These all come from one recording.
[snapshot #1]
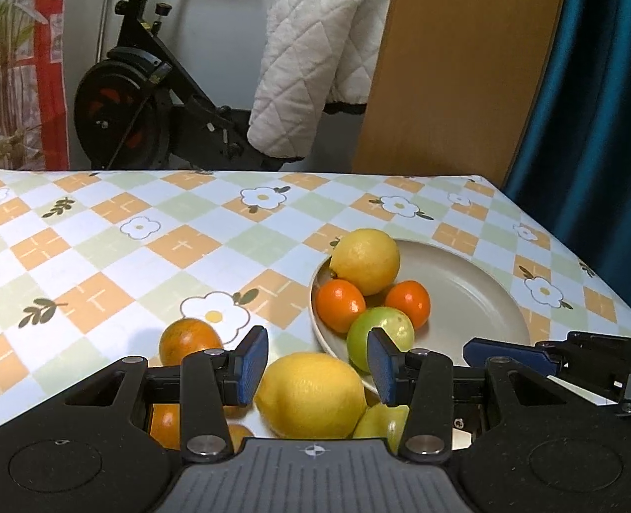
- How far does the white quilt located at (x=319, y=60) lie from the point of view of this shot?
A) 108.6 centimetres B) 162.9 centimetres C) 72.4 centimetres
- C
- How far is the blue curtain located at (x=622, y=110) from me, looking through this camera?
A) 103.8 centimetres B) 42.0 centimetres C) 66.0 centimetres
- B
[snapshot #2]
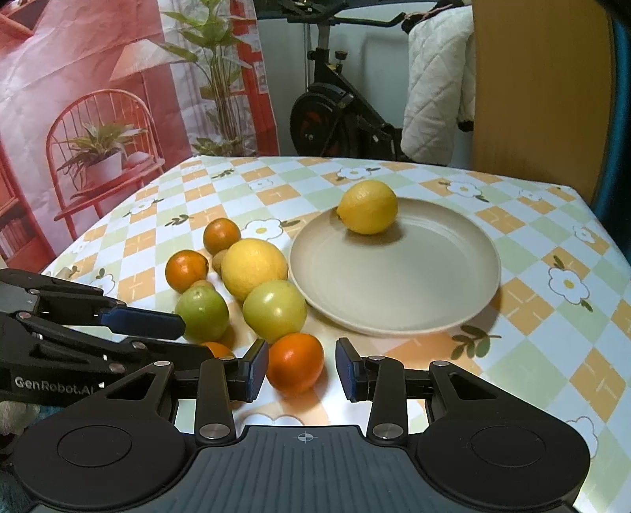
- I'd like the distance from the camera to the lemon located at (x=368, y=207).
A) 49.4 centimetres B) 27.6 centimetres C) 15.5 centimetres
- B
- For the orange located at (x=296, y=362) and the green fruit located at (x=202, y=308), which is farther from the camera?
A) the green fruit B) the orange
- A
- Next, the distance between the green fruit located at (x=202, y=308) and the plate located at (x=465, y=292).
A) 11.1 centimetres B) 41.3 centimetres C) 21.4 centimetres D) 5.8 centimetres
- C
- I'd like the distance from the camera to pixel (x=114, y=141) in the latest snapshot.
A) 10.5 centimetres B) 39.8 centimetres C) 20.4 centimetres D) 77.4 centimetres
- D
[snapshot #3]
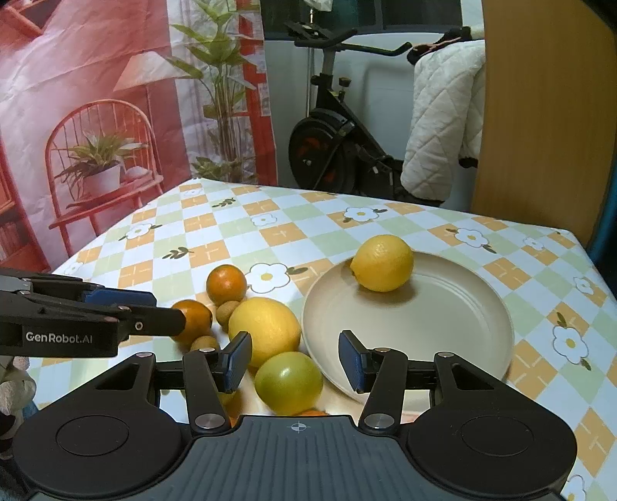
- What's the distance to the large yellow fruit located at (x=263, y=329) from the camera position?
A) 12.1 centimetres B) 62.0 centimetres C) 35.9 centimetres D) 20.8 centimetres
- D
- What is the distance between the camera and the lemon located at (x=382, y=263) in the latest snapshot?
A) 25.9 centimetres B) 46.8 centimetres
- A
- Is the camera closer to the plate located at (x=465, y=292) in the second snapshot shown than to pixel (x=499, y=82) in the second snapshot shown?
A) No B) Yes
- B
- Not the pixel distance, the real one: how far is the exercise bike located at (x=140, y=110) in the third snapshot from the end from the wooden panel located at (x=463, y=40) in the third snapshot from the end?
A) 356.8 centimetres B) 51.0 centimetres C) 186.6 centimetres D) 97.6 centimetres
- D
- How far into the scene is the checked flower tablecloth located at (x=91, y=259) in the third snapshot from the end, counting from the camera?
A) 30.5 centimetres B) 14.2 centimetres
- A
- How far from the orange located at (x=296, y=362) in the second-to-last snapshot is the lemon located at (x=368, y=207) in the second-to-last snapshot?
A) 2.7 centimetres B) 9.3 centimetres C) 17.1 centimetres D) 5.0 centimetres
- C
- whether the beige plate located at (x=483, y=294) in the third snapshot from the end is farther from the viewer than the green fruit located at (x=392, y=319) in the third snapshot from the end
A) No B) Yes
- B
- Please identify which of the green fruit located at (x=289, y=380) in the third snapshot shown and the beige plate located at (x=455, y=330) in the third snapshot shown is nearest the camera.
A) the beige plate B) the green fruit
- B
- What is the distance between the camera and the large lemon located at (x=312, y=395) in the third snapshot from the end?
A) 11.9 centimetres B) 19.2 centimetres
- B
